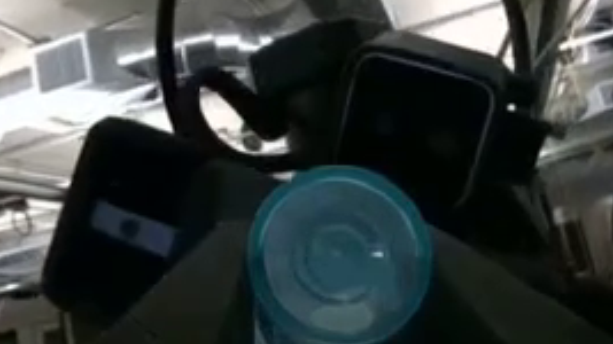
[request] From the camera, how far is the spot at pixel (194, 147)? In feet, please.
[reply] 0.7 feet.
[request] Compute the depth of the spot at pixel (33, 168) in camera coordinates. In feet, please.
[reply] 15.0 feet.
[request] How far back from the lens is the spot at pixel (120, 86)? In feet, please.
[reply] 12.7 feet.
